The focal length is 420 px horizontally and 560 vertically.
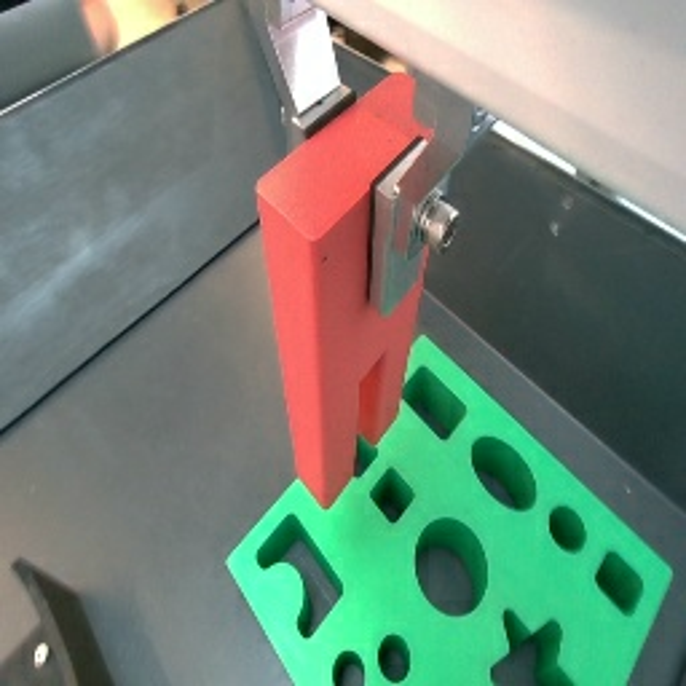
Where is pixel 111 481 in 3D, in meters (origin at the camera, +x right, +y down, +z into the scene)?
(-0.217, 0.101, 0.403)

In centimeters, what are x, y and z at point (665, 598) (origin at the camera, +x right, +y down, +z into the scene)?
(26.3, 15.3, 33.0)

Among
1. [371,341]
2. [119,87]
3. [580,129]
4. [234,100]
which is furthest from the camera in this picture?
[234,100]

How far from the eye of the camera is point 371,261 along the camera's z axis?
12.6cm

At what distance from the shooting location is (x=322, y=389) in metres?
0.151

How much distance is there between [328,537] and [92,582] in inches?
8.47

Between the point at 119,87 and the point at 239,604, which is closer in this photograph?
the point at 239,604

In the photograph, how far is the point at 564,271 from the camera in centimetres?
36.9

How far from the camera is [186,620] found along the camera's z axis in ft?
1.126

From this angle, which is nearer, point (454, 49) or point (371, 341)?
point (454, 49)

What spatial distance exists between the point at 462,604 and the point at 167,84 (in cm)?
52.4

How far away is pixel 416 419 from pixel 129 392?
0.305 m

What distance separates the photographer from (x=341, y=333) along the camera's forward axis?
0.139 meters

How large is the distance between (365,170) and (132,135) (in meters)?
0.466

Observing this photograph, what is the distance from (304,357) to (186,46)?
0.493 m

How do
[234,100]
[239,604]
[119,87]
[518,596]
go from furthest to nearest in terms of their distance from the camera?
[234,100]
[119,87]
[239,604]
[518,596]

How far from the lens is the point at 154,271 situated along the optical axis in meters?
0.500

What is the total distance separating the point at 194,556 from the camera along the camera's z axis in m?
0.367

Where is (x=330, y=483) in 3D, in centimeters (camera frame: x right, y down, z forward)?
(-0.2, 5.2, 20.5)

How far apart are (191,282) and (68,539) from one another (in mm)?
246

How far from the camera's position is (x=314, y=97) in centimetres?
12.2

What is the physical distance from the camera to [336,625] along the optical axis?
29.1cm

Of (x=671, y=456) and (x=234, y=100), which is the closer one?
(x=671, y=456)
